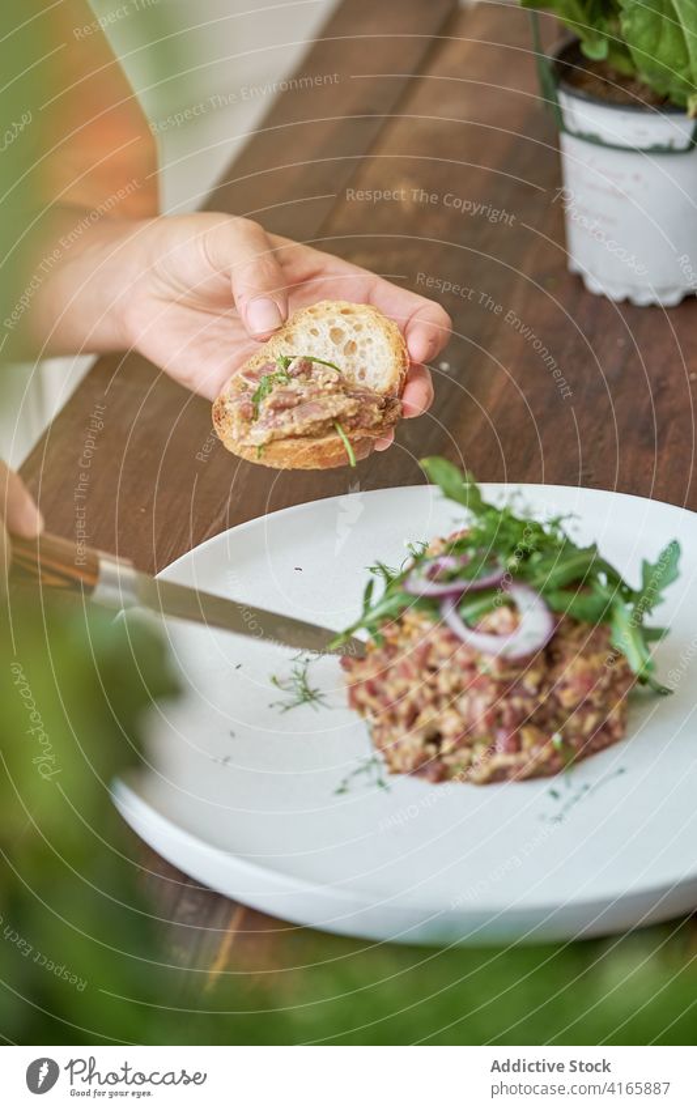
Q1. How wide is the slice of toasted bread at (341,348), so I know how far to open the claw (cm)? Number only.
A1. 7.1

Q2. Which one's further back, the slice of toasted bread at (341,348) or the red onion ring at (514,639)?
A2. slice of toasted bread

Q3. So how long's the red onion ring at (514,639) (cm)? Number only.
A3. 4.3

Q4. What is the direct line distance between the knife at (162,595) and the slice of toasted bread at (341,348) (cm)? Number only.
A4. 15.6

